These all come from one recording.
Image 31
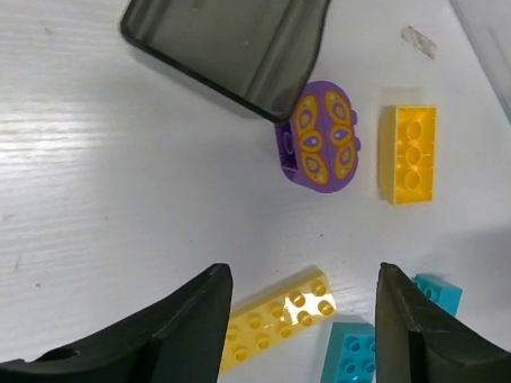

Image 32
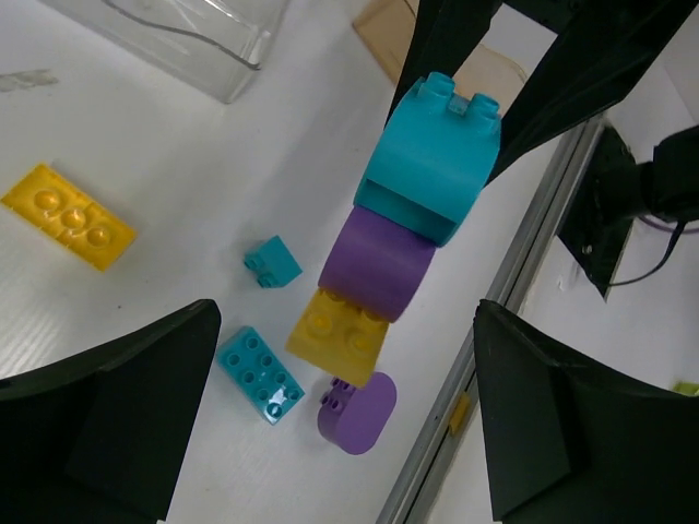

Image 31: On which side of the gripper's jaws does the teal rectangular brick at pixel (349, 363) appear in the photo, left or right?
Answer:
right
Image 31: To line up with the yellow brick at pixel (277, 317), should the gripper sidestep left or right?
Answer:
left
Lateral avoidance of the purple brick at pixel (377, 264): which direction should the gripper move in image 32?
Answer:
left
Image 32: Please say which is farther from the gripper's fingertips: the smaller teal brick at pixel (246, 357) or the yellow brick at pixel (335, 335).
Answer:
the smaller teal brick
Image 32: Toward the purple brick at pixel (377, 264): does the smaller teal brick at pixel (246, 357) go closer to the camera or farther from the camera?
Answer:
closer
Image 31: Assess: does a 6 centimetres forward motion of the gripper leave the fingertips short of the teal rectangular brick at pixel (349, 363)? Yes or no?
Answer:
no
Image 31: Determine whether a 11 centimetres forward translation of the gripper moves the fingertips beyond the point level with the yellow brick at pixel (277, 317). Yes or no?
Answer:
yes
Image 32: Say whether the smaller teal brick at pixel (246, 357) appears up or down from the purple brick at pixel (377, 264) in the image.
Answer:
down
